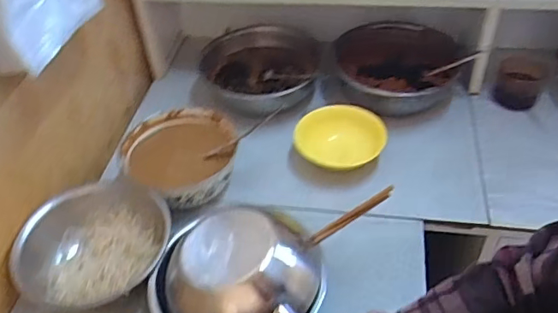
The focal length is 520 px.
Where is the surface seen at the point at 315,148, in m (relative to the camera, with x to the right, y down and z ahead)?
(0.067, -0.015, 0.958)

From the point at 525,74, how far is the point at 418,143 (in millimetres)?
267

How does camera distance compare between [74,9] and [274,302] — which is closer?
[274,302]

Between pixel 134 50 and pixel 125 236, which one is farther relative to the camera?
pixel 134 50

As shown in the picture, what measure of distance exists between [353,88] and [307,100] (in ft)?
0.294

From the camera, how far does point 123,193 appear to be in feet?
2.748

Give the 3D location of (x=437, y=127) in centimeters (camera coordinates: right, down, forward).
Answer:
(30.4, -5.5, 99.7)

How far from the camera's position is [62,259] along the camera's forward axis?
83.8cm

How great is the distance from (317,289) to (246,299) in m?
0.105

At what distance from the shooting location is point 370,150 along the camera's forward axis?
0.970m

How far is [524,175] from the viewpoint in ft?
2.992

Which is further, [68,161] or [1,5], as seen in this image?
[68,161]

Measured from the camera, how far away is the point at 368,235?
85.3 centimetres

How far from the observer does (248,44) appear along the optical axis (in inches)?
46.00

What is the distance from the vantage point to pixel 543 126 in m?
0.985

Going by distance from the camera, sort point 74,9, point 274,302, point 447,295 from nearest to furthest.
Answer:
point 447,295
point 274,302
point 74,9

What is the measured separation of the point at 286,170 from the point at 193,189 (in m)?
0.179

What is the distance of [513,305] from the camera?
1.385ft

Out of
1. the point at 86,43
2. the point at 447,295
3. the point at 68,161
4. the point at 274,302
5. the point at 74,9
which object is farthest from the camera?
the point at 86,43

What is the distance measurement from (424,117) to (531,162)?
203 millimetres

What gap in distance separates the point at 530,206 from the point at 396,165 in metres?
0.227

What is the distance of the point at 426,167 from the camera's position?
93.4 cm

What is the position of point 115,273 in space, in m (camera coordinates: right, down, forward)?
(-0.250, 0.178, 0.795)
